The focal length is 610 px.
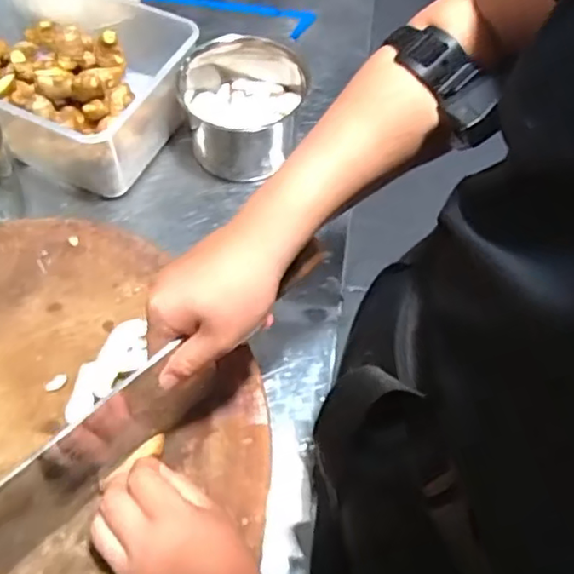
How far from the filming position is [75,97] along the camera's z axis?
717mm

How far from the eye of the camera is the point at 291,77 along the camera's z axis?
2.385 feet

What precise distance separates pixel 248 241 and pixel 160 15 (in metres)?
0.463

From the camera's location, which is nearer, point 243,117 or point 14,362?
point 14,362

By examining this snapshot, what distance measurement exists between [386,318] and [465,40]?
0.189 meters

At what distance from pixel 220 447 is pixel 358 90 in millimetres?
299

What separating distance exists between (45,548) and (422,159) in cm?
39.4

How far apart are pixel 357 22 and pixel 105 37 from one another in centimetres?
39.4

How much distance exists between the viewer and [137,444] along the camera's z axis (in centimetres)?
49.2

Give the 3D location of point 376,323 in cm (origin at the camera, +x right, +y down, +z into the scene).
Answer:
(5.5, 1.9, 39.6)

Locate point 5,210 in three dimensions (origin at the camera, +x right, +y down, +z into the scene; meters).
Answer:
(-0.325, -0.090, 0.693)

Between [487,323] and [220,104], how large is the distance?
0.518 meters

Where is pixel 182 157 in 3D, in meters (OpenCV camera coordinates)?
(-0.130, -0.161, 0.736)

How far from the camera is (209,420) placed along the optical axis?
0.532 meters

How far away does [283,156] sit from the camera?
29.39 inches

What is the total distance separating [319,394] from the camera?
0.629 metres

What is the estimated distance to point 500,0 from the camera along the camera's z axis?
369 mm

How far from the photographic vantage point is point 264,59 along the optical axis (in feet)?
2.399

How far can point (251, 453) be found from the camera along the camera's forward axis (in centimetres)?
52.3
